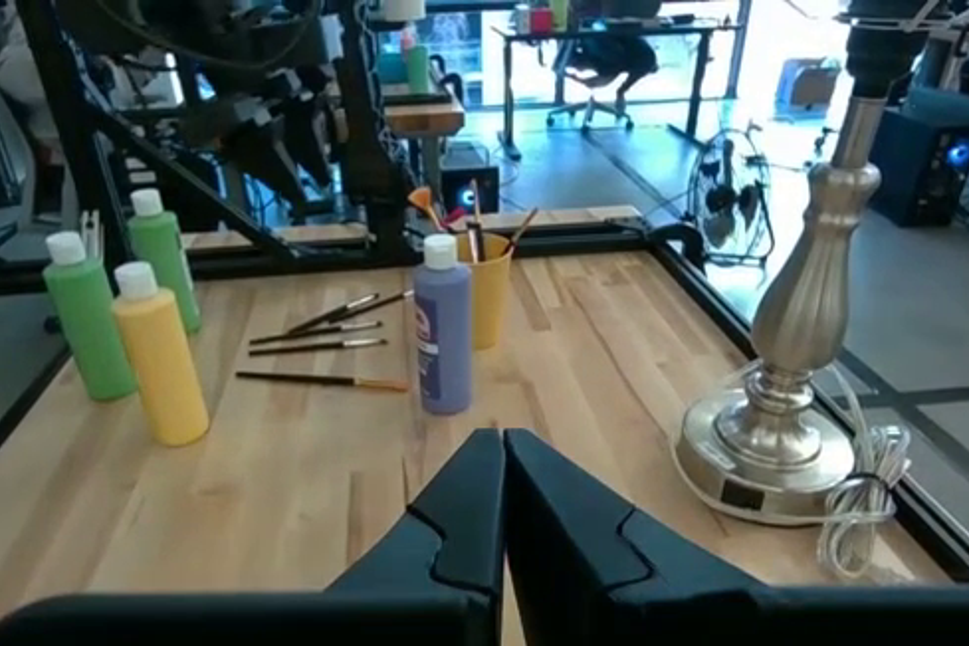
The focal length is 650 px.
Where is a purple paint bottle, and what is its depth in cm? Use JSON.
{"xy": [440, 278], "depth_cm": 53.2}
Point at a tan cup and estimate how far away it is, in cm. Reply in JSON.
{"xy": [492, 268], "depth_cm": 63.8}
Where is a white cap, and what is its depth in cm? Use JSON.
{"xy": [135, 278], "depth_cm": 50.0}
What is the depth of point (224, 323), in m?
0.76
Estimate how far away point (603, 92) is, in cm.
408.4
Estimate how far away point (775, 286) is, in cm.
44.7
